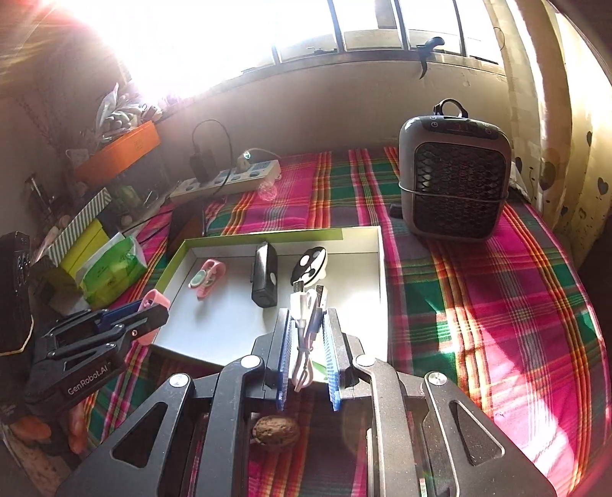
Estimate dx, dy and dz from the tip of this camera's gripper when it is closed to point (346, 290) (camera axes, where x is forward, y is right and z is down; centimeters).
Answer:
(9.0, 3.9, -0.4)

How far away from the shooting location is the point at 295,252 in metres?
0.26

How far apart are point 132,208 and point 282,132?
0.42 m

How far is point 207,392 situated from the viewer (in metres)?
0.07

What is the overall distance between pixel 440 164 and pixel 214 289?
0.27m

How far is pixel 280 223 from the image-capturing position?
1.050ft

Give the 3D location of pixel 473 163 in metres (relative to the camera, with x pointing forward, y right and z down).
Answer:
(0.158, 0.151, -0.083)

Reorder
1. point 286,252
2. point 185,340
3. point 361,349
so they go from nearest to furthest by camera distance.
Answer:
1. point 361,349
2. point 185,340
3. point 286,252

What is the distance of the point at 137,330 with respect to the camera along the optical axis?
0.13 m

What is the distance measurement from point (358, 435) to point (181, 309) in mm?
227

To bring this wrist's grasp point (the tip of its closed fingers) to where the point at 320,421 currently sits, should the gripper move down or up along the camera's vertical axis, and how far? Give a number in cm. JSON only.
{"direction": "down", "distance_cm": 8.4}

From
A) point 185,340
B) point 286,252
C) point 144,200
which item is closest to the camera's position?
point 185,340

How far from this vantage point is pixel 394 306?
0.645ft

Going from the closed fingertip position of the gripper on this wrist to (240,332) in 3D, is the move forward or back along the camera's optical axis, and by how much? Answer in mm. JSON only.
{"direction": "forward", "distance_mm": 82}

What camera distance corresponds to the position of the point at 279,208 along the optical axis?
0.34 meters

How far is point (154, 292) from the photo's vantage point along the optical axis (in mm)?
171

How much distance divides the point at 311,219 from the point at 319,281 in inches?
4.30

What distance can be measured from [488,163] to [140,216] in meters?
0.69

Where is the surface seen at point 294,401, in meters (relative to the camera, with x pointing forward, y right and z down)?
(0.156, -0.007, 0.112)

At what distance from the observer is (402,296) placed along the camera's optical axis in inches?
7.96

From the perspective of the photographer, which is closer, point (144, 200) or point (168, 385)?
point (168, 385)

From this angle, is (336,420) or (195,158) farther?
(195,158)

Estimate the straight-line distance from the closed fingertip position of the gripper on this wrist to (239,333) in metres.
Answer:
0.11

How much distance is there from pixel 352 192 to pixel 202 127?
434mm

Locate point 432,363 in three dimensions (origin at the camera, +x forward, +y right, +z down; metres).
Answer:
(0.151, 0.100, 0.084)

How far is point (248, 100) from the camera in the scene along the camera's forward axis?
44.2cm

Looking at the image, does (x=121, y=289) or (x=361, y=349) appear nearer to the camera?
(x=361, y=349)
